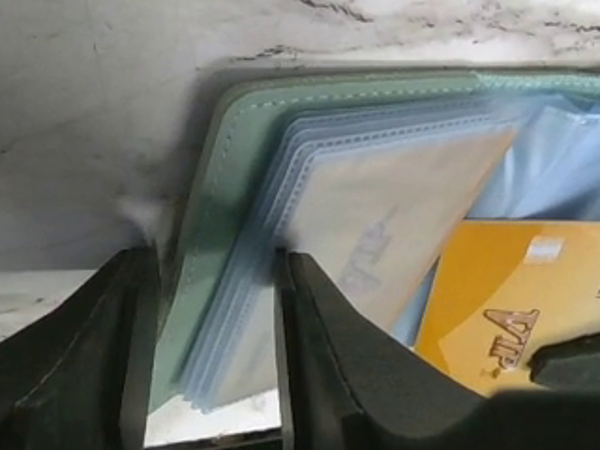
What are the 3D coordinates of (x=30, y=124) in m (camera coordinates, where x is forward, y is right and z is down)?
(0.113, -0.043, -0.016)

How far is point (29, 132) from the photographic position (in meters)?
0.114

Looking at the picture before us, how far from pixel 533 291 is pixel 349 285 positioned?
0.211 ft

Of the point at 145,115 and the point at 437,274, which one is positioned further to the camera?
the point at 437,274

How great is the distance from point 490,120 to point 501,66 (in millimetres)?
15

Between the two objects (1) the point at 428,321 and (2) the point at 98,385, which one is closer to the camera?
(2) the point at 98,385

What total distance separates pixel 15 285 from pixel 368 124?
75mm

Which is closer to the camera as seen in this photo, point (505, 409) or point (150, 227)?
point (505, 409)

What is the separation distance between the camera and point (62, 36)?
0.104 m

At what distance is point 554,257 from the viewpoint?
20.3cm

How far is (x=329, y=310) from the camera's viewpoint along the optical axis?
106 millimetres

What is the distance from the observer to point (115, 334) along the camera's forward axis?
9.5 cm

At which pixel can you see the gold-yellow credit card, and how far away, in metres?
(529, 287), 0.208 metres

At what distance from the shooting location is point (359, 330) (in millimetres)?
99

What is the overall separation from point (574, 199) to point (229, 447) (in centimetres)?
16.1

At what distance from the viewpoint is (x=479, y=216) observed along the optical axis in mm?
184

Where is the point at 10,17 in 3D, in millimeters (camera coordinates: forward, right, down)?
(97, -40, -29)

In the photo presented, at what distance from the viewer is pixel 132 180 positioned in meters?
0.134
